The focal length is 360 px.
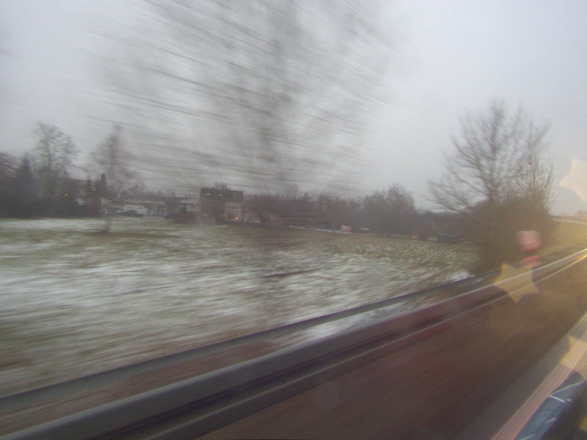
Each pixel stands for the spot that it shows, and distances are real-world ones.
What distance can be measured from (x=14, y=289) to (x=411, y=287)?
1807 cm

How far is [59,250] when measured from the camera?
24.0 metres

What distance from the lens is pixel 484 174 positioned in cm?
1869

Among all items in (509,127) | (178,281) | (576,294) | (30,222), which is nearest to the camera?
(576,294)

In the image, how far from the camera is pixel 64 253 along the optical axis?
74.0ft

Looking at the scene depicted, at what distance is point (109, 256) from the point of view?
2277 centimetres

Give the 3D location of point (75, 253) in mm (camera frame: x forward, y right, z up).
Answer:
(23174, -14408, -2118)

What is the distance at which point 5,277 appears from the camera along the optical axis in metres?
14.8

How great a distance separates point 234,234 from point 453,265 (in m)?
30.2

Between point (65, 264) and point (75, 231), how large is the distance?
77.7 feet

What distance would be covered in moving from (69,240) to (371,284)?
2702cm

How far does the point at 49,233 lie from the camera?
3539 centimetres

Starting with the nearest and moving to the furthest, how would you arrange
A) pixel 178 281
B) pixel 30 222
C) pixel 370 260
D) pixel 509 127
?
pixel 178 281 → pixel 509 127 → pixel 370 260 → pixel 30 222

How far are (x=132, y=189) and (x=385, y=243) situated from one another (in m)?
59.2

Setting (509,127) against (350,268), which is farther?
(350,268)

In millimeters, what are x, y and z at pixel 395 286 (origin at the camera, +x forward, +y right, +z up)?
(19333, 5245, -3341)

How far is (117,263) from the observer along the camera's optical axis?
20.2 m

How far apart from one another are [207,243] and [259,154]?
83.3 inches

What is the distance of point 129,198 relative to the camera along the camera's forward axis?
13.4 ft

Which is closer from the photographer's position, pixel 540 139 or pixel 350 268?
pixel 540 139

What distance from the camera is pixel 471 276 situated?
28.0 m

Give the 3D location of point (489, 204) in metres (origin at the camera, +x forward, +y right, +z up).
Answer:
(19.06, 9.85, 0.79)

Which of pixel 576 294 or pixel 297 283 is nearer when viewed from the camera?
pixel 576 294
